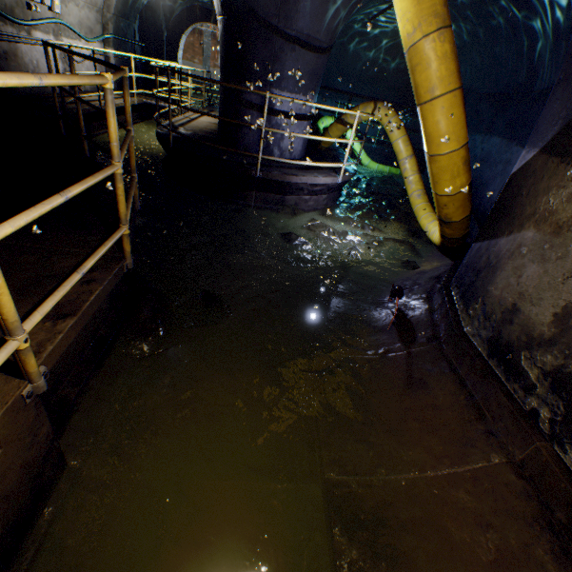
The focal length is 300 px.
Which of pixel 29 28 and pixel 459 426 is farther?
pixel 29 28

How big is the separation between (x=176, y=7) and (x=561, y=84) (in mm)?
18531

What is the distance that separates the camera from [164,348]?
2940mm

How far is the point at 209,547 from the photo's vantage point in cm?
184

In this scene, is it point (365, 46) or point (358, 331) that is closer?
point (358, 331)

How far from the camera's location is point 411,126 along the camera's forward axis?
14.3m

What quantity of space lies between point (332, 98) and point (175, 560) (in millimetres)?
15640

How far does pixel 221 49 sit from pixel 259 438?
24.4ft

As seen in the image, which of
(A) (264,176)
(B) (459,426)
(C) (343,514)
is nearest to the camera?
(C) (343,514)

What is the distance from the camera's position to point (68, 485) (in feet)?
6.19

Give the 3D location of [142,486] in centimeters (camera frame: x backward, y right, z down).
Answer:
(-205, -97, 136)

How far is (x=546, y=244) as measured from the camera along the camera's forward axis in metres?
2.28

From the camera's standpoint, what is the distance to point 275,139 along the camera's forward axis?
6.72 meters

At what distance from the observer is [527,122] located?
6.00m

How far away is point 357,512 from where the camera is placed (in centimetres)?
202

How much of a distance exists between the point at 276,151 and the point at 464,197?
452 centimetres

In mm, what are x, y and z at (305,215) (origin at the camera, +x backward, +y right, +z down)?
(-6532, 429, -1501)

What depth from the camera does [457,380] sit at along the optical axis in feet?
9.04

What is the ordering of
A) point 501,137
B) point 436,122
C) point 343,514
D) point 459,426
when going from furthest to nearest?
point 501,137, point 436,122, point 459,426, point 343,514

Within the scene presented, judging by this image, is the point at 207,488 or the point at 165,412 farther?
the point at 165,412

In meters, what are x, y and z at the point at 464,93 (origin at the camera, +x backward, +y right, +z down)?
(-9.03, 5.31, -5.69)

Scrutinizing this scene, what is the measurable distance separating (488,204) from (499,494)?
6386 millimetres

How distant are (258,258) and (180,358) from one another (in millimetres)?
2369
